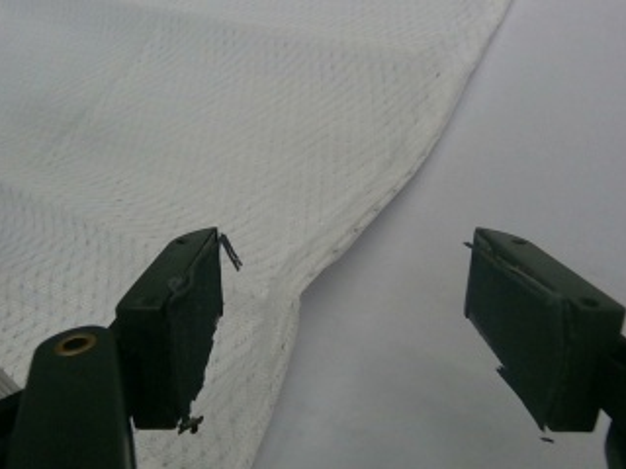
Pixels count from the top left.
Query: depth from camera for the spot at column 274, row 143
Result: Around 21.4 centimeters.
Query: which one is more distant the spot at column 538, row 194 or the spot at column 425, row 40
Result: The spot at column 425, row 40.
Query: Quick check: how far is the spot at column 30, row 145 from the spot at column 538, row 194?
Result: Around 26.3 centimeters.
Query: What's the z-distance of the spot at column 480, row 38 from the camera?
Result: Around 22.8 centimeters.
Query: At what distance from the camera does the spot at column 599, row 344 appear?
Result: Around 6.8 centimeters.
Query: What's the range from the camera to the spot at column 497, row 104?
Result: Around 20.5 centimeters.
Query: From the camera, how far is the spot at column 30, row 145?
Result: Around 23.7 centimeters.
